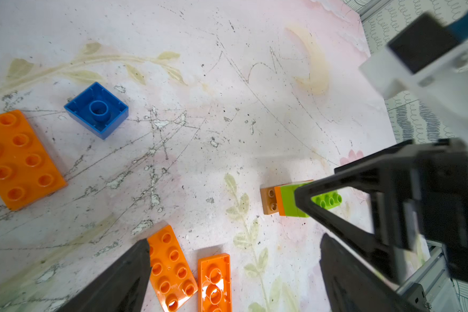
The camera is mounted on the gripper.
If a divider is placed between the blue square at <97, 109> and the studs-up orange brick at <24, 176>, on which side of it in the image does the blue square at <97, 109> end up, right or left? Right
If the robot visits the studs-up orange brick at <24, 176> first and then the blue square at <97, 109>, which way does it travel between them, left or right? Right
